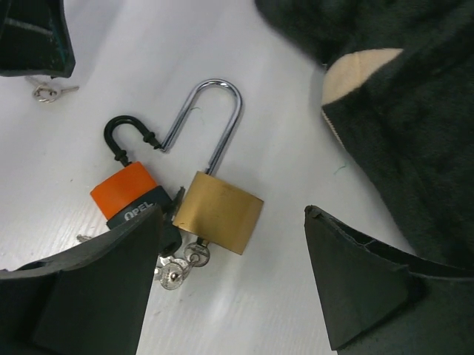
the shackle at (218, 83) forward distance from tips along the tool axis: 138 mm
range to the brass padlock at (218, 211) from gripper tips: 66 mm
the shackle at (218, 83) offset left or right of the jaws: left by 14 mm
